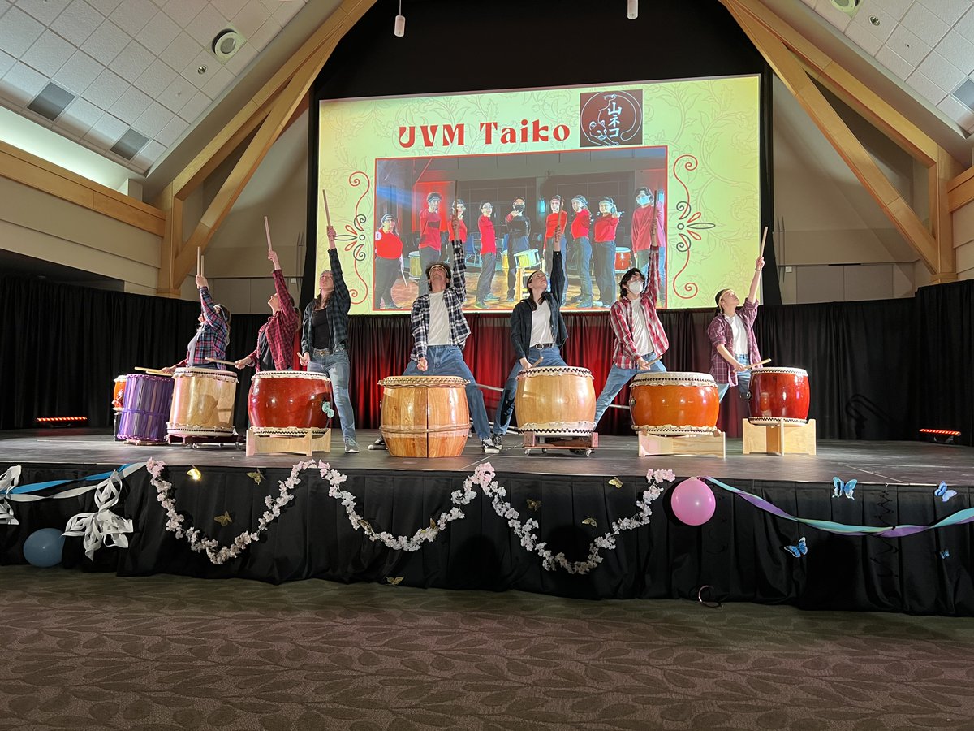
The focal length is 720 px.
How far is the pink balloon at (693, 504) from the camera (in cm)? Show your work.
Opposite edges: (693, 477), (693, 526)
True span ≈ 21.0 cm
Apparent span = 526 − 477 = 49 px
Distance from the camera = focal length × true span / apparent span = 720 × 21.0 / 49 = 308.6 cm
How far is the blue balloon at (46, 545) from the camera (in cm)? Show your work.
Opposite edges: (22, 548), (63, 548)
True span ≈ 20.4 cm
Apparent span = 63 − 22 = 41 px
Distance from the camera = focal length × true span / apparent span = 720 × 20.4 / 41 = 358.2 cm
